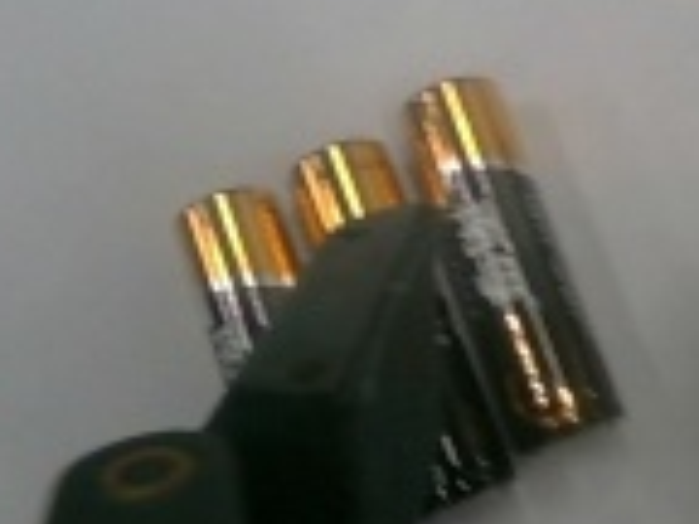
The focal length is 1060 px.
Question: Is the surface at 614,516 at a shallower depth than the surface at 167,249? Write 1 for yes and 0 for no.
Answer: 1

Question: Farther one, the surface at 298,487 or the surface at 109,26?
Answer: surface at 109,26

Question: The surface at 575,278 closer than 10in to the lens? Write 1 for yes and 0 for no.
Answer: 1

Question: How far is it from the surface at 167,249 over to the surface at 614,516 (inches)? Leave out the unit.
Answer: 2.9

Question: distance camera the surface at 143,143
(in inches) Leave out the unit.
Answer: 6.4

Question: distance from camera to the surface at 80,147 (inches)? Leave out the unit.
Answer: 6.5

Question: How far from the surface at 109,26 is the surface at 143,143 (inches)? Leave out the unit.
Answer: 0.8

